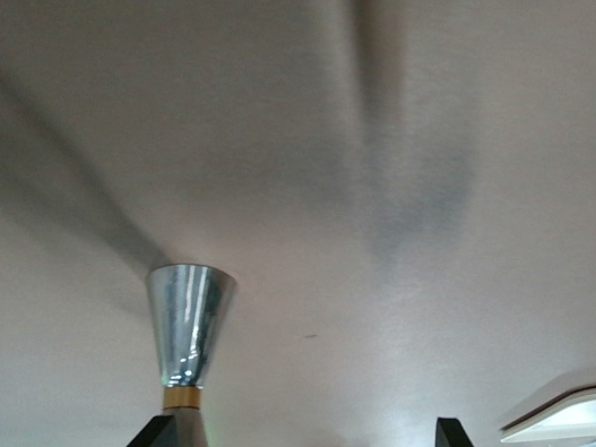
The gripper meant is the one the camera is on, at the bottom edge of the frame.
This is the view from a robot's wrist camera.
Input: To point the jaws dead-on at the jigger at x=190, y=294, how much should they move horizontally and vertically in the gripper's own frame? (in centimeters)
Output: Shift 4.9 centimeters to the left and 5.3 centimeters up.
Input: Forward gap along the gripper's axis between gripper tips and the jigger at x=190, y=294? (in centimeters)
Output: Estimated 2.2 centimeters.
